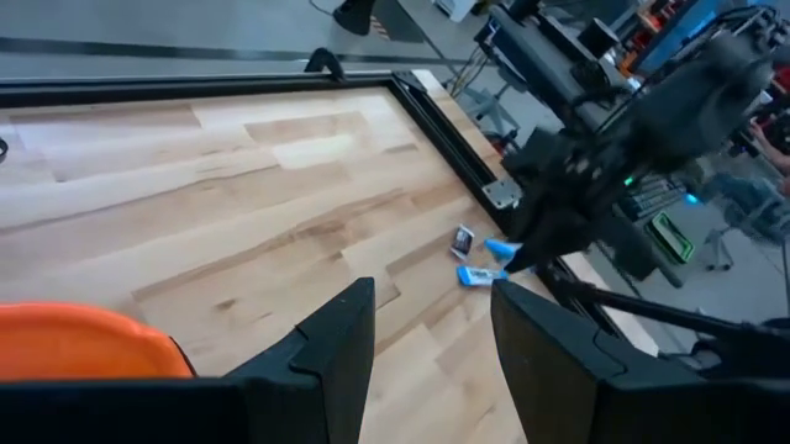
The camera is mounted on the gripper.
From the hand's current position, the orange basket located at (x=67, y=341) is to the left.
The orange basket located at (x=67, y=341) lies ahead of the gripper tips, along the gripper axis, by 86 mm.
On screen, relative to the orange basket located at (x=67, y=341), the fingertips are higher.
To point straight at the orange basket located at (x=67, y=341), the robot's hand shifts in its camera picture down.
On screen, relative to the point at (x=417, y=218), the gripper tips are lower.
